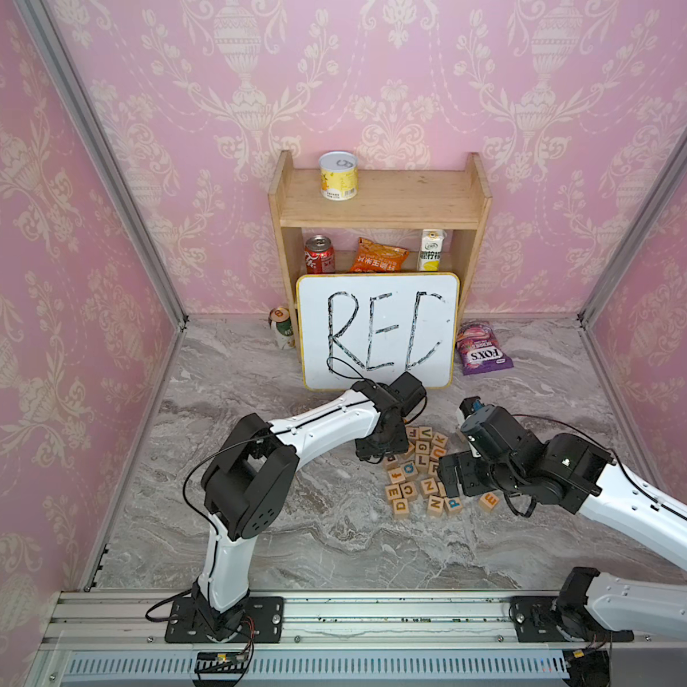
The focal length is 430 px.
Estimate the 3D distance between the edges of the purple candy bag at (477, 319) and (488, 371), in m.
0.154
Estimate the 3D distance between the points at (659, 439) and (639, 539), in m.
0.630
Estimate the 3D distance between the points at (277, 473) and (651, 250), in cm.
101.6
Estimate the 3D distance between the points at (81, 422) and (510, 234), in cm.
104.3
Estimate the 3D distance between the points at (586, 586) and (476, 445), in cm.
30.3
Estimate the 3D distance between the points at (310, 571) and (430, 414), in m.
0.433
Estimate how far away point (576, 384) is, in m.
1.087
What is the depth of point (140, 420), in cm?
107.4
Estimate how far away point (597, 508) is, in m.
0.477
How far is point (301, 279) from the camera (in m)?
0.904
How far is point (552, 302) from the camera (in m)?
1.241
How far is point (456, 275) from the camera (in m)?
0.904
